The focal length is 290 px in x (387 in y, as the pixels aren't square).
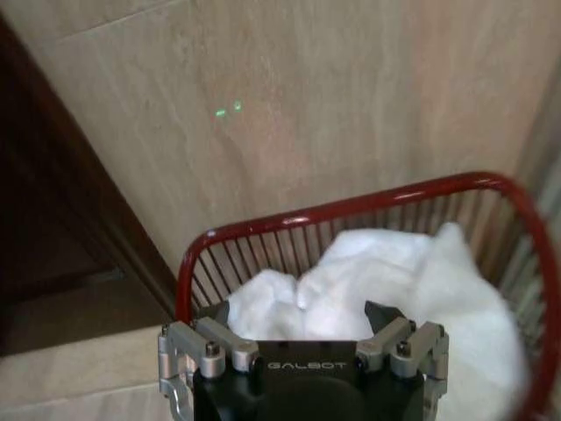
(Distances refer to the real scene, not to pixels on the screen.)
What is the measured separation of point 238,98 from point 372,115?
147mm

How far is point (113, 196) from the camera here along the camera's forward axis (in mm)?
354

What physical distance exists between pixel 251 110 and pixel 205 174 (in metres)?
0.091

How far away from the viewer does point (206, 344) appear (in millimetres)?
138

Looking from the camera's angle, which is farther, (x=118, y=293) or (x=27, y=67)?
(x=118, y=293)

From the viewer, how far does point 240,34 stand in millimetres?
264

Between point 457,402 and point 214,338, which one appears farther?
point 457,402

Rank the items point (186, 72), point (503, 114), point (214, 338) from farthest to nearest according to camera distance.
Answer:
point (503, 114), point (186, 72), point (214, 338)

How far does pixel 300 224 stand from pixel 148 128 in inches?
7.86

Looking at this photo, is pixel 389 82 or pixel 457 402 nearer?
pixel 457 402

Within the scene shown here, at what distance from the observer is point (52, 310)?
0.702 m

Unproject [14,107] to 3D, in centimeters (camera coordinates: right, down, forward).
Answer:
(-25.4, -7.6, 26.5)

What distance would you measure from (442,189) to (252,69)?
0.252 m

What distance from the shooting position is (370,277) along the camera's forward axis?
1.119 ft

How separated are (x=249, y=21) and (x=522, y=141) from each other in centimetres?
33.8

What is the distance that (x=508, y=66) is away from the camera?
0.291 m

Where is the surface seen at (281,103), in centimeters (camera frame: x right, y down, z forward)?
(-0.2, -9.0, 30.3)

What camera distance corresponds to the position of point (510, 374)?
0.241 m

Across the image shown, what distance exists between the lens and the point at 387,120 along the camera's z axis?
12.56 inches

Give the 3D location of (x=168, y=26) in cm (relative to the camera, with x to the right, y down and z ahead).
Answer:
(-10.5, -13.0, 25.8)

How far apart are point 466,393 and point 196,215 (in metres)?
0.337

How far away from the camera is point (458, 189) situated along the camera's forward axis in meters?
0.346

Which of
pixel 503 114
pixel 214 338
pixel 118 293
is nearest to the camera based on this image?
pixel 214 338
